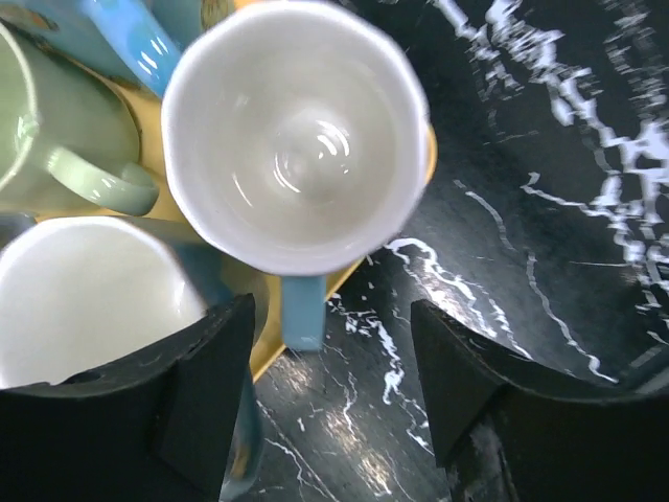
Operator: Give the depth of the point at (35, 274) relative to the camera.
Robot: approximately 13.8 cm
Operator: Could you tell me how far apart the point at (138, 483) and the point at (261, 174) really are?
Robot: approximately 10.5 cm
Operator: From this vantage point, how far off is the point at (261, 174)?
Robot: approximately 14.9 cm
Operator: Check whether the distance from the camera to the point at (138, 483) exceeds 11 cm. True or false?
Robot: false
